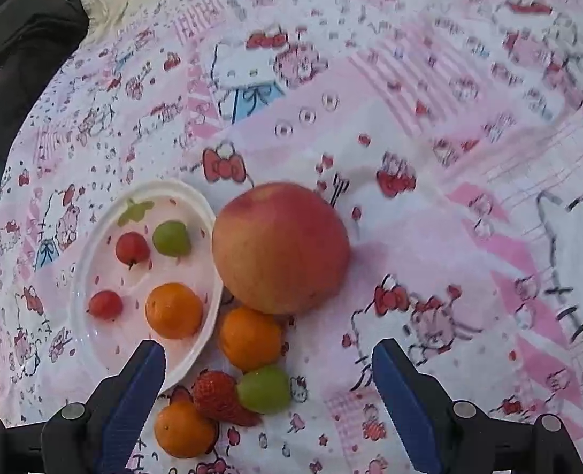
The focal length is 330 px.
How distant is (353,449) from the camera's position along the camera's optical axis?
0.507 feet

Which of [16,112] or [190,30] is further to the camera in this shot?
[16,112]

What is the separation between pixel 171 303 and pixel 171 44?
0.381 m

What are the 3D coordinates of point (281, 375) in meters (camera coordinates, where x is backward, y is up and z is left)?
(-0.186, -0.083, 0.005)

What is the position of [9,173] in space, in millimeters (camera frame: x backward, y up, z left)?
(-414, 123, 491)

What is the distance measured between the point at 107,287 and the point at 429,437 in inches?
12.79

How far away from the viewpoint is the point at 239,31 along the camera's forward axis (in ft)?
1.077

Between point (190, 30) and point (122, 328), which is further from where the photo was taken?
point (190, 30)

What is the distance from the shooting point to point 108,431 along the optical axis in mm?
61

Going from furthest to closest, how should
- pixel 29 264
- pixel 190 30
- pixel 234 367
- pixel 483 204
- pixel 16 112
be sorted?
pixel 16 112, pixel 190 30, pixel 29 264, pixel 234 367, pixel 483 204

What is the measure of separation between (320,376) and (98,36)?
944mm

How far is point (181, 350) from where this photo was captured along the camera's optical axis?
236mm

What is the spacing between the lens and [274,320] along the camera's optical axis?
19.9 cm

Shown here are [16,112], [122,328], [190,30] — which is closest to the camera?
[122,328]

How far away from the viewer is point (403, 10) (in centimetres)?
23.7

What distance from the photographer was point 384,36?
235 mm

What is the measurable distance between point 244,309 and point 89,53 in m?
0.776

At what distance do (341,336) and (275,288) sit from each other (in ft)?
0.167

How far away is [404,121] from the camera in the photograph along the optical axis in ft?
0.686

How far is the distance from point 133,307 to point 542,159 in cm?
34.7

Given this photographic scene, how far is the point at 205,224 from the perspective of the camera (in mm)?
254

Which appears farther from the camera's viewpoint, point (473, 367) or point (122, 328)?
point (122, 328)

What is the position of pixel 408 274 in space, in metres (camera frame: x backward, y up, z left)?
(-0.177, -0.020, -0.066)
